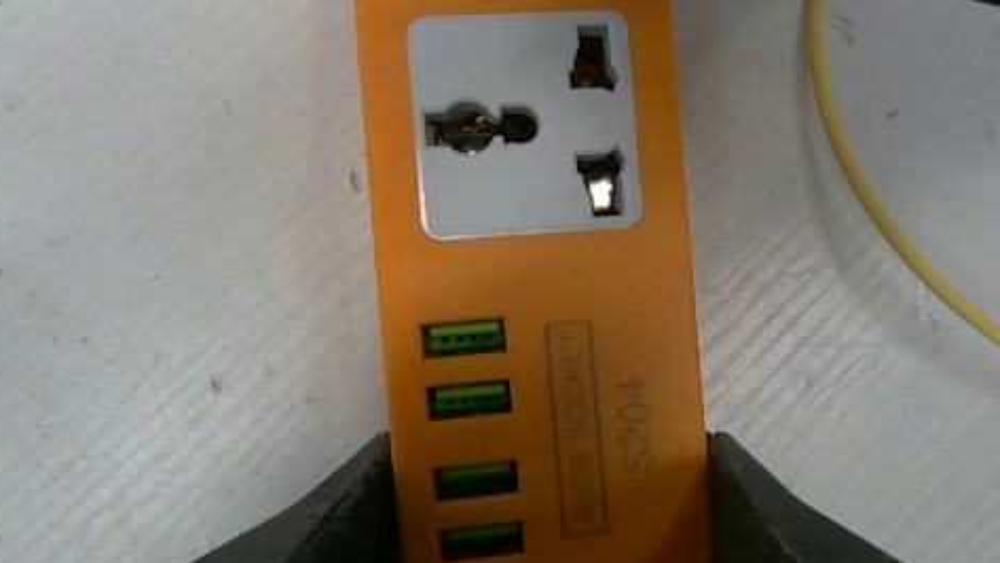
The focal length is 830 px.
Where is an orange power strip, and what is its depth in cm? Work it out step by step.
Position in the image: (521, 284)
Edge pixels: (373, 220), (685, 194)
Size in the image = √((685 - 373)² + (220 - 194)²) = 313 px
True size ≈ 4.8 cm
Depth = focal length × true size / size in the image = 830 × 4.8 / 313 = 12.7 cm
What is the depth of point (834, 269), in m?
0.17
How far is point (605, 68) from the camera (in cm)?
12.9
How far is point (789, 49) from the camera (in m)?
0.17
